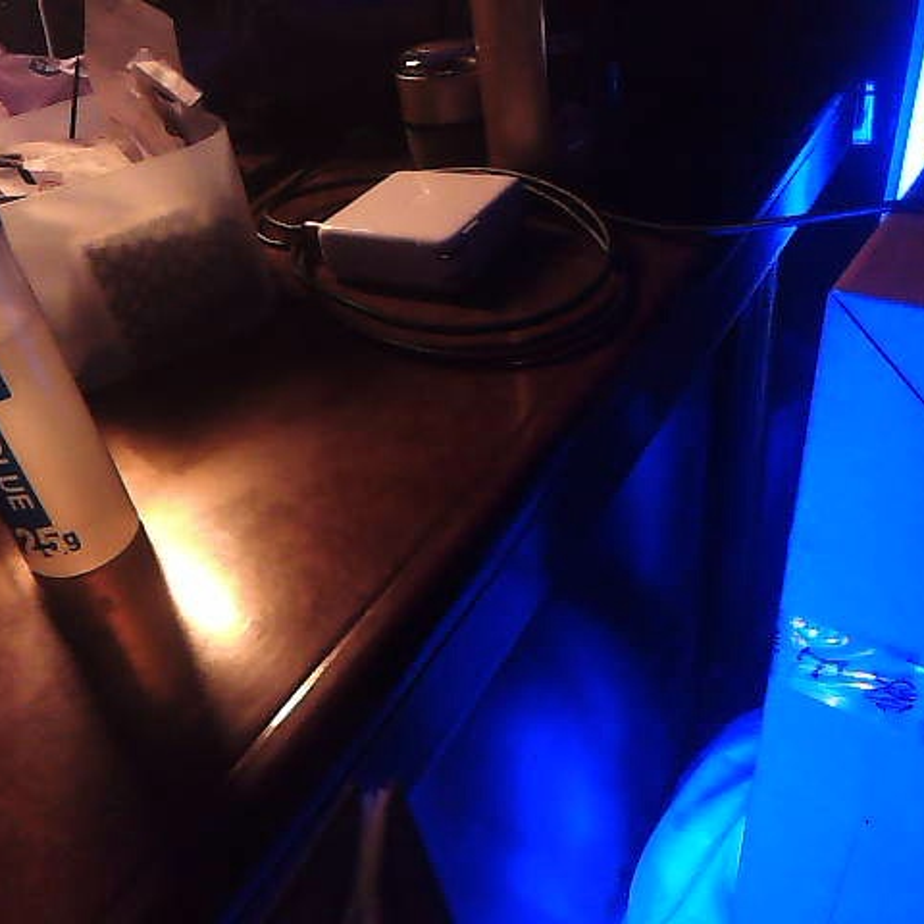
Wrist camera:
Prompt: fingertips to the white charger at pixel <426, 230>, forward component along the approach axis only?
Response: 33.9cm

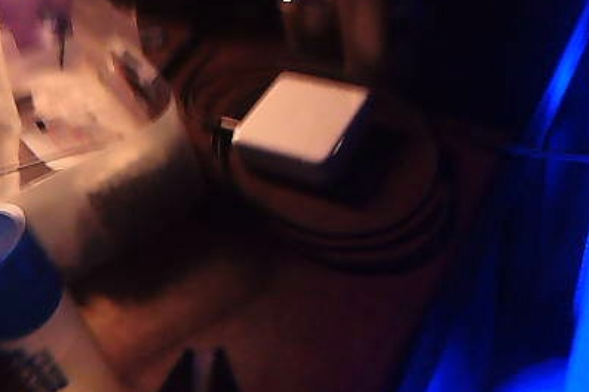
Prompt: fingertips to the white charger at pixel <301, 131>, forward component along the approach axis only?
Response: 32.8cm

